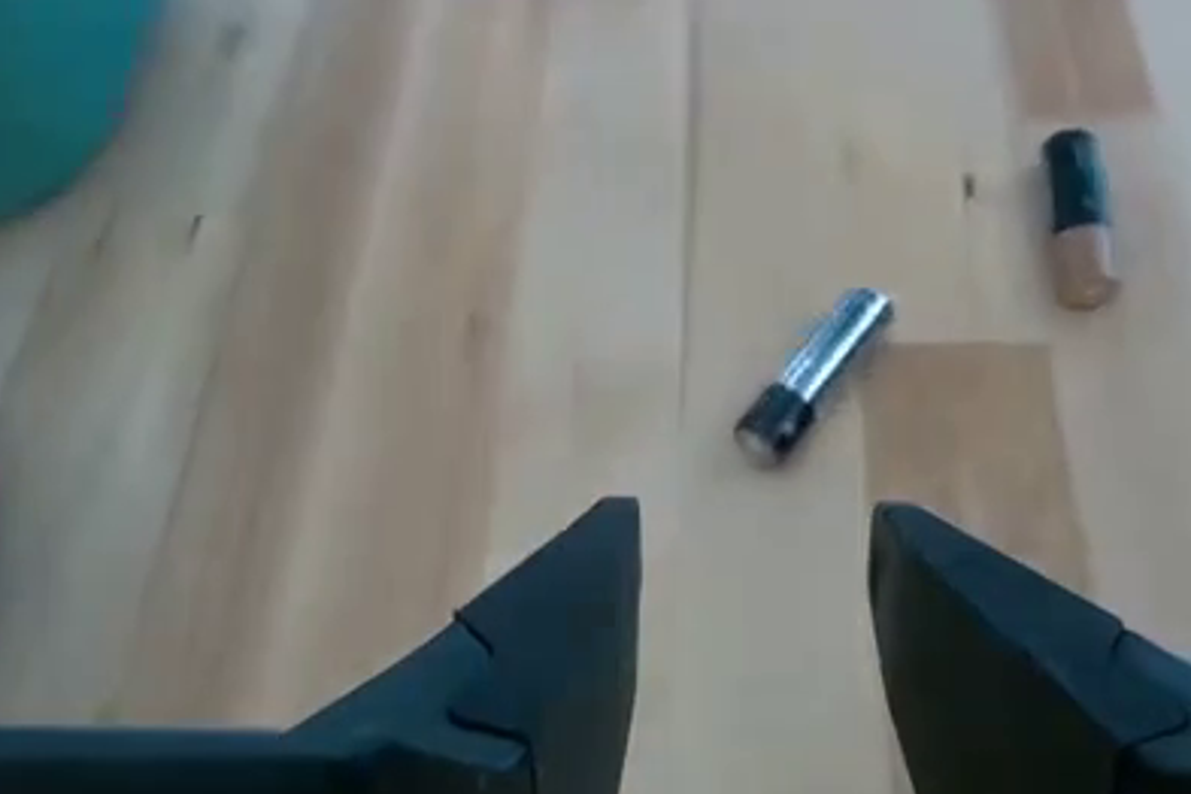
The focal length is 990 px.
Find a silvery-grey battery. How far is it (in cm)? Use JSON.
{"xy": [780, 416], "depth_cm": 22.2}
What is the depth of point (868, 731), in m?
0.199
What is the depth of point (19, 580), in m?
0.224
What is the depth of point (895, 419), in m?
0.233
